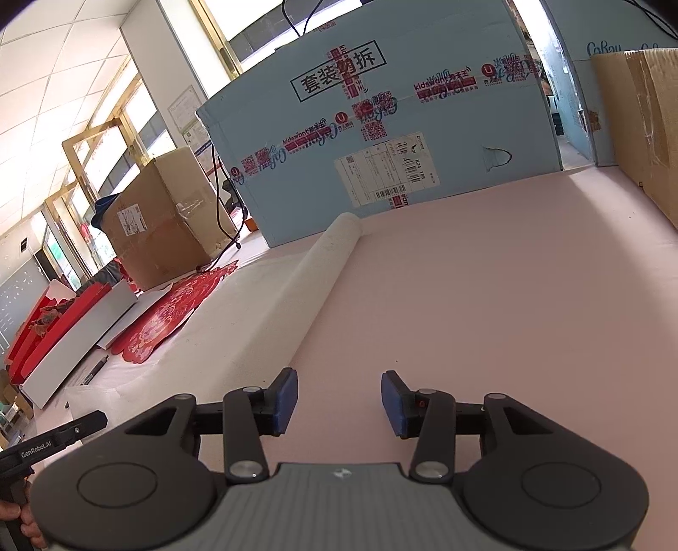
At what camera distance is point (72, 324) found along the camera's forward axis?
57.2 cm

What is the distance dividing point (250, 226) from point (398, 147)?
0.481 m

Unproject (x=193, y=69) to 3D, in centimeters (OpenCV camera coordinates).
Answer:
(-95.9, -151.6, 149.6)

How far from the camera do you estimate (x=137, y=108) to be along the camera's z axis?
90.58 inches

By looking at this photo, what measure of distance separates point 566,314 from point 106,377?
1.931 ft

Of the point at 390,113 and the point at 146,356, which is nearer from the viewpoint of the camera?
the point at 390,113

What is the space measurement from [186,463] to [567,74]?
478mm

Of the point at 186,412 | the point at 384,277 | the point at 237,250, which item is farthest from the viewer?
the point at 237,250

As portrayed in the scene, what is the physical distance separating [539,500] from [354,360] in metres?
0.168

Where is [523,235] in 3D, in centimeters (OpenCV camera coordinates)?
(15.8, -5.7, 23.8)

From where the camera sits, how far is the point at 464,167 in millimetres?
353

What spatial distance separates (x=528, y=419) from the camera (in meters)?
0.071

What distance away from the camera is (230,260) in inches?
23.93

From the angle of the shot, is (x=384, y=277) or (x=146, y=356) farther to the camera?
(x=146, y=356)

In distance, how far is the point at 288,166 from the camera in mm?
434

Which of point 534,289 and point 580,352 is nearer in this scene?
point 580,352

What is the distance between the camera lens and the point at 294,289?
0.802 feet

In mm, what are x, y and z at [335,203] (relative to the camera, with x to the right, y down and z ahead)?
(-6, -143, 448)

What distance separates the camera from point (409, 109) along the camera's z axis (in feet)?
1.093

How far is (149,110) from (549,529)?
3555 mm

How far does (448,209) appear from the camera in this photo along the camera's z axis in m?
0.349

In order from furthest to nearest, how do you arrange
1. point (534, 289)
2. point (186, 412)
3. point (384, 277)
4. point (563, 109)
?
point (563, 109) > point (384, 277) > point (534, 289) > point (186, 412)

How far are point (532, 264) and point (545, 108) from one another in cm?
23.3
